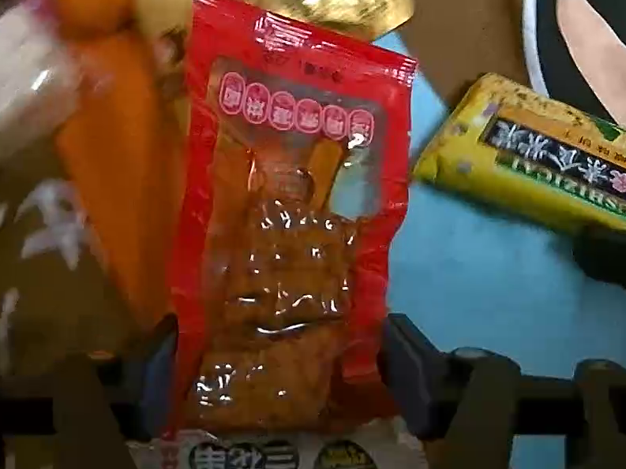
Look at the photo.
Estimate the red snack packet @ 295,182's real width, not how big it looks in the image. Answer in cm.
My estimate is 5.7 cm.
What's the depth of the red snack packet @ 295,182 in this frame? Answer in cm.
About 14.7 cm.
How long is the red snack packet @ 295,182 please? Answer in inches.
Estimated 4.0 in.
